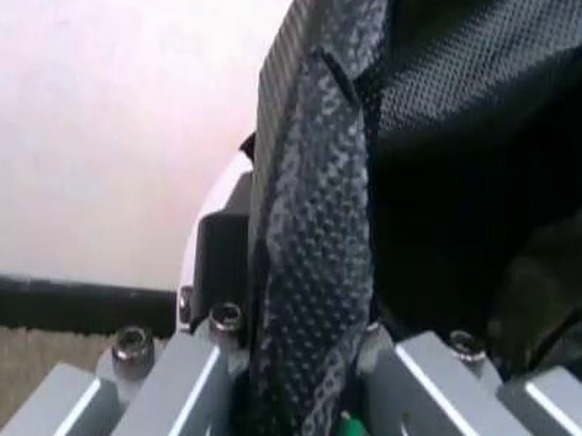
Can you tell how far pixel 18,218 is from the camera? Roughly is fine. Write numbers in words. Thirty-nine centimetres
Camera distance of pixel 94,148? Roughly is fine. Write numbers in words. Thirty-eight centimetres
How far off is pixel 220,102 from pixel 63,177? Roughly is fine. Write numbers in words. Fifteen centimetres
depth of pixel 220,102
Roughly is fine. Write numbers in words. Forty centimetres
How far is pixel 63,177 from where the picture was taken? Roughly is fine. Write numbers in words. Thirty-nine centimetres
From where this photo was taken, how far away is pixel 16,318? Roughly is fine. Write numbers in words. Forty-four centimetres
